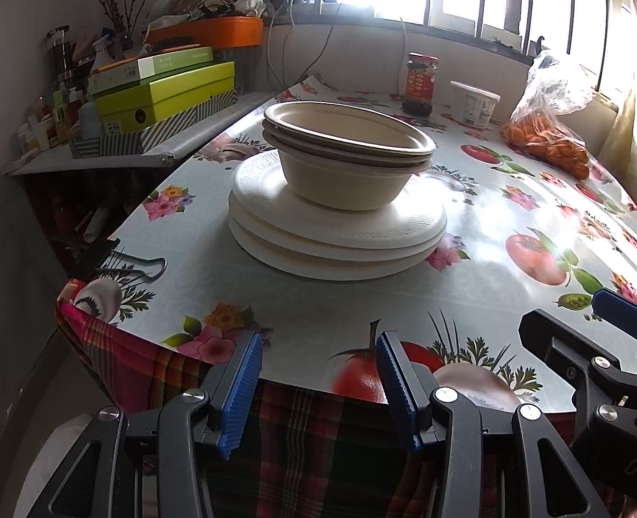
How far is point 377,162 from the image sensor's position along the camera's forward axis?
166mm

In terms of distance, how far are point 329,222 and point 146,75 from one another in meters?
0.429

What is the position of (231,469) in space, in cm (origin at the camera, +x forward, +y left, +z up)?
(13.2, 5.0, -12.0)

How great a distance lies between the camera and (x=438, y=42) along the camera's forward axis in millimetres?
553

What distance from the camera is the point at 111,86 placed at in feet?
1.156

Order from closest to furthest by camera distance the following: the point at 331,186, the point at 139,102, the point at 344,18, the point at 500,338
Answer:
the point at 500,338
the point at 331,186
the point at 139,102
the point at 344,18

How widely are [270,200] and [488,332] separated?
0.172 metres

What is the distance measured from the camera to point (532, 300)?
0.176 meters

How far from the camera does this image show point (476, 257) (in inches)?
8.24

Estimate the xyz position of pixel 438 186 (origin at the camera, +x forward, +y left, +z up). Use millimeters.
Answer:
(295, -131, 79)

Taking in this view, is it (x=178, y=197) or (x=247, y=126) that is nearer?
(x=178, y=197)

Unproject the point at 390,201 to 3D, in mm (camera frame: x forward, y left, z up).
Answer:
(219, -55, 44)

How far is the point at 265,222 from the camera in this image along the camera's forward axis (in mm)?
182

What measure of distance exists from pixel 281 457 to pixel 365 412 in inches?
2.05

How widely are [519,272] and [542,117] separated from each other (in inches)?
18.95

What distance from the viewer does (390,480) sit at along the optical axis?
0.116 m

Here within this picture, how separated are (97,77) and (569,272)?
0.730 metres

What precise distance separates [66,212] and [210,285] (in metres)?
0.869

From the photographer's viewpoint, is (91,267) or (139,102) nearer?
(91,267)

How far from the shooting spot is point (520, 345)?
0.149m

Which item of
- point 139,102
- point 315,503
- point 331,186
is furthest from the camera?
point 139,102

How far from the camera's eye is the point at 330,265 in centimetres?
17.8

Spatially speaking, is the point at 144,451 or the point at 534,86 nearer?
the point at 144,451
